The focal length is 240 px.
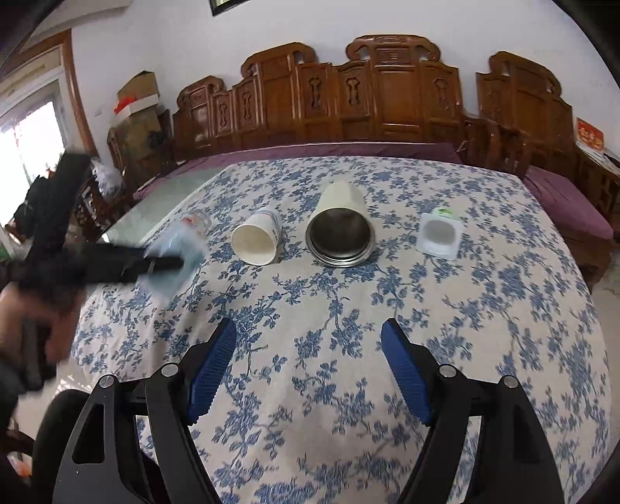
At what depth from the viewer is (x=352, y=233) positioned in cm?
34.0

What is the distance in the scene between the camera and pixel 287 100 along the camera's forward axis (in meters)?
1.209

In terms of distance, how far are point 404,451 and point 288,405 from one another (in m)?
0.121

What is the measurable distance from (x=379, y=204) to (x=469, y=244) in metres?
0.189

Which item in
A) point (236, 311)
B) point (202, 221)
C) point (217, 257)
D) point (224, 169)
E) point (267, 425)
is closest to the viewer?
point (267, 425)

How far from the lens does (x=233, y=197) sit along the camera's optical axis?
1.904ft

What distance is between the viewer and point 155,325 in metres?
0.299

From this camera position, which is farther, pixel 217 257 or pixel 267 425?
pixel 217 257

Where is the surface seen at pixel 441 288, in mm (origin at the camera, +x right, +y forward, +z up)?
(170, 272, -35)

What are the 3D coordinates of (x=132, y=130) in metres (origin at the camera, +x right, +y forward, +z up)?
(-1.436, 1.322, 1.069)

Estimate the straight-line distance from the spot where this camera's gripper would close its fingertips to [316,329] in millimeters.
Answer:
141

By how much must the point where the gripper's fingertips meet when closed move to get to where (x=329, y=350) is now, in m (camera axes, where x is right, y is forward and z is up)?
(0.022, 0.113, -0.059)

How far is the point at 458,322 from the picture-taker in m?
0.231

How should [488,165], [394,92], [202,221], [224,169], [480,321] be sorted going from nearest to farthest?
[480,321], [202,221], [488,165], [224,169], [394,92]

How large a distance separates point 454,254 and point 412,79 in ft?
3.821

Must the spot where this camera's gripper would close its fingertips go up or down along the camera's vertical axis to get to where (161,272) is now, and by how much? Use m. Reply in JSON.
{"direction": "up", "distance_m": 0.026}

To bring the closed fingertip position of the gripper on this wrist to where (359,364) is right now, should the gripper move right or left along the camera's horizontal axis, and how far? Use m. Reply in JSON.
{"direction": "right", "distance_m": 0.050}

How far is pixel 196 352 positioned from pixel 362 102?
1373mm

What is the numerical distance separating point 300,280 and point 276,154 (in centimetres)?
108.4

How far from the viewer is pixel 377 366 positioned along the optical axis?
21.8cm

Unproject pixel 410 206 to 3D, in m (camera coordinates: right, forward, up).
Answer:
(0.195, 0.419, 0.104)

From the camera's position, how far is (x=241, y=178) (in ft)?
2.220

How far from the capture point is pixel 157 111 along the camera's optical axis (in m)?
1.558

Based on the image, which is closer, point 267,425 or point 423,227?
point 267,425

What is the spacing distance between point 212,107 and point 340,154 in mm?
1128

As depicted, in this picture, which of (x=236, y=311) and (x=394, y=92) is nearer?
(x=236, y=311)

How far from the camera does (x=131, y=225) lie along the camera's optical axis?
0.636 m
